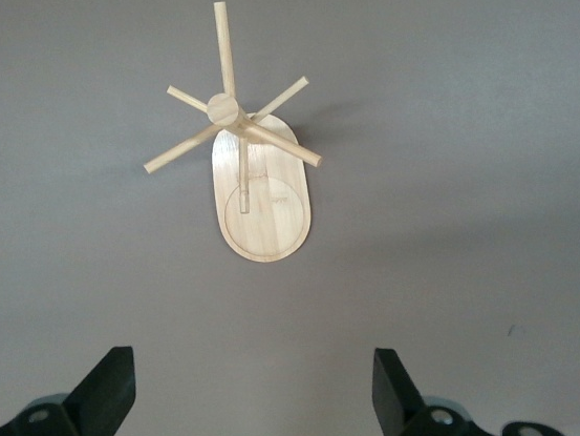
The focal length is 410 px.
**How far does the camera sit from the rack at <260, 199>? Round it.**
~24 in

**What is the distance between the rack at <260, 199> and pixel <495, 171>, measured point to point? Round it.**
~14 in

**So how far away from us is pixel <62, 198> in this picture? Round it.**
~24 in

**I'm checking: pixel <267, 313> further than 10 in from the camera?**
yes

**I'd like to know the distance between pixel <142, 410> and pixel <99, 175>. Round it.**
~15 in

**Camera-to-pixel <99, 175> range? Round it.**
~24 in

**Estimate the real-world distance between pixel <91, 267> and pixel <267, 313>. Round it.**
~11 in

**distance from camera to pixel <142, 410>? Round it.**
~26 in

